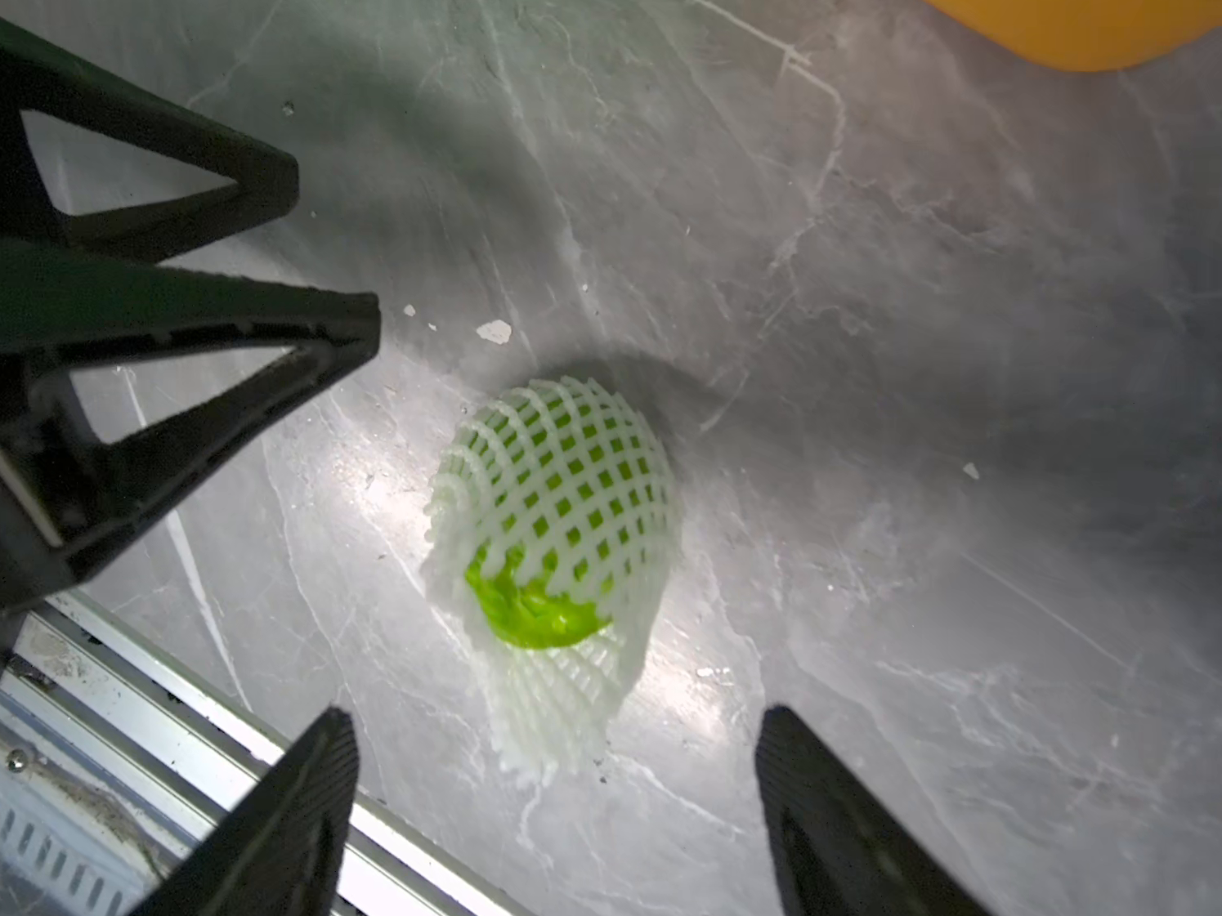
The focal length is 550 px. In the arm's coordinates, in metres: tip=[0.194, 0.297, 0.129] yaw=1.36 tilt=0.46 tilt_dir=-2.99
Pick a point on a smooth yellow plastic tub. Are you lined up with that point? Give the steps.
Smooth yellow plastic tub: pixel (1080, 6)
Where the gripper would land: (574, 629)
Offset right in the picture: about 0.130 m
Offset up in the picture: about 0.154 m
Picture right, in the arm's axes = (cos(yaw), sin(yaw)) = (cos(1.36), sin(1.36)) = (0.209, 0.978)
Picture up, in the arm's axes = (-sin(yaw), cos(yaw)) = (-0.978, 0.209)
Move = offset right * picture right + offset up * picture up = 0.130 * (0.209, 0.978) + 0.154 * (-0.978, 0.209) = (-0.123, 0.159) m
Target = tip + move = (0.194, 0.297) + (-0.123, 0.159) = (0.071, 0.456) m
Length of the move = sqrt((-0.123)^2 + 0.159^2) = 0.201 m
Lined up (within 0.02 m)? 0.201 >= 0.02, so no
